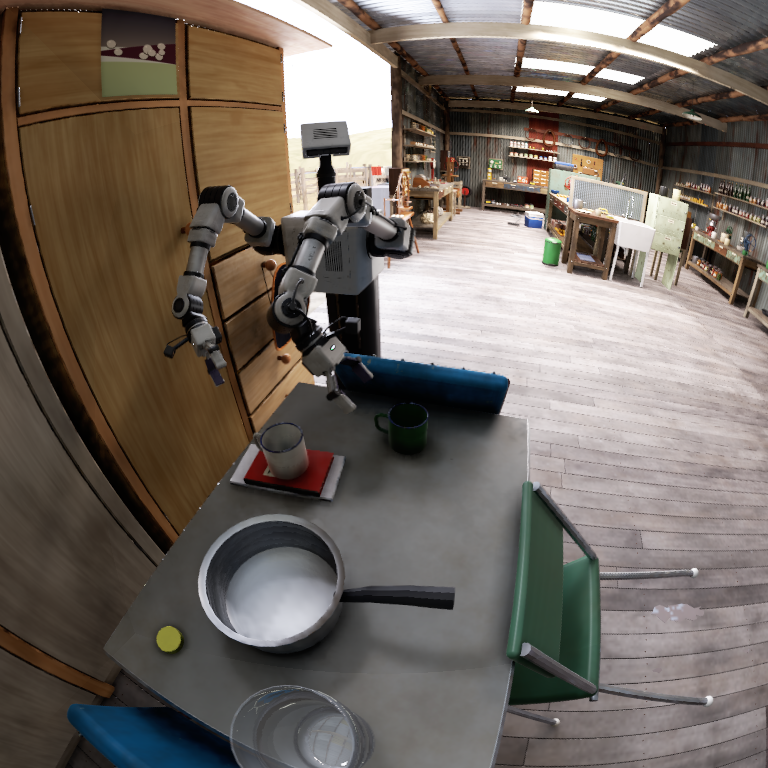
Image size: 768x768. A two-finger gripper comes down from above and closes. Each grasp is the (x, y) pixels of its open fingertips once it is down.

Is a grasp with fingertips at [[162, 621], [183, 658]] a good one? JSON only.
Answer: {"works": true}

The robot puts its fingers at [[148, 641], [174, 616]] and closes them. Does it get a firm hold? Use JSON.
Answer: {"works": false, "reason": "slips"}

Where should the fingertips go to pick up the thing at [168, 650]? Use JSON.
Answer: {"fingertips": [[161, 657], [181, 625]]}

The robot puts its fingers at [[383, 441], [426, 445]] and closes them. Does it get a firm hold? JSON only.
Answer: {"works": false, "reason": "slips"}

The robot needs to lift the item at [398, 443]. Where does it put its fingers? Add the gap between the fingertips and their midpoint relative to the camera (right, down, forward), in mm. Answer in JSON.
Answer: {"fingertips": [[385, 431], [428, 435]], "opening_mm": 90, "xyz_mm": [48, 104, 768]}

